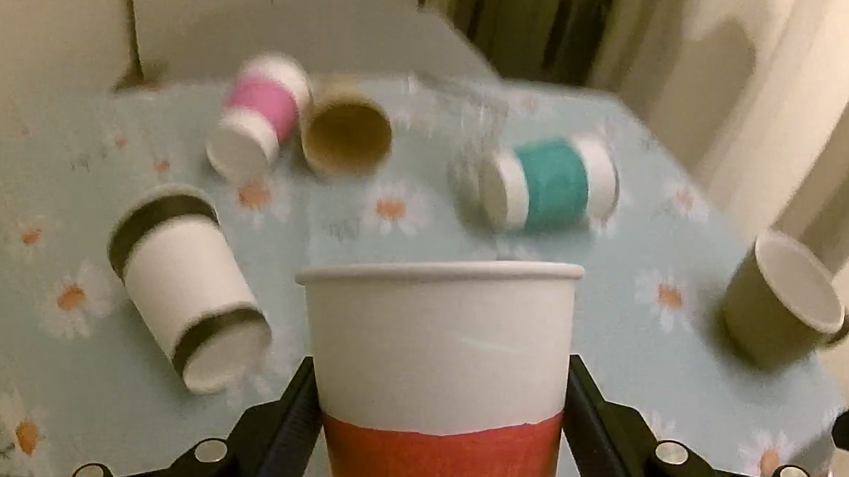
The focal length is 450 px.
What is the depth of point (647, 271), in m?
0.335
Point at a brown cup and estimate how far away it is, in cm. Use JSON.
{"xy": [782, 309], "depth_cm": 23.8}
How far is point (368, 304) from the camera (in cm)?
8.3
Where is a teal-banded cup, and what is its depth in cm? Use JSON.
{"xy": [561, 182], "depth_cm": 30.7}
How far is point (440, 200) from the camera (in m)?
0.352
